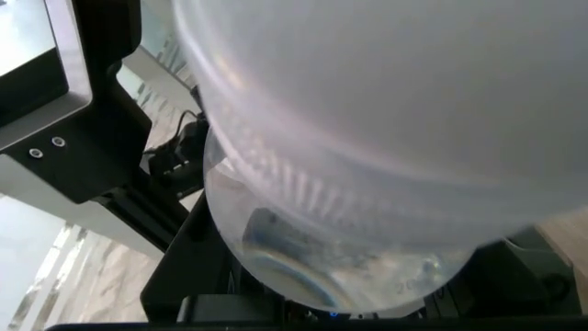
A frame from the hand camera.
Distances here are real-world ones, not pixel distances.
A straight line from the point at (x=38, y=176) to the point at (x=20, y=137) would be 4.2 centimeters long.
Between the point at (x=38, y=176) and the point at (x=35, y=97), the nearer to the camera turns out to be the point at (x=35, y=97).
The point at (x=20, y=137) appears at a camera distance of 20.6 centimeters.
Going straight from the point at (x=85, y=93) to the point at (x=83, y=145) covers 4.5 centimeters.
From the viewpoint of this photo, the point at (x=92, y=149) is 22.7 centimeters away.
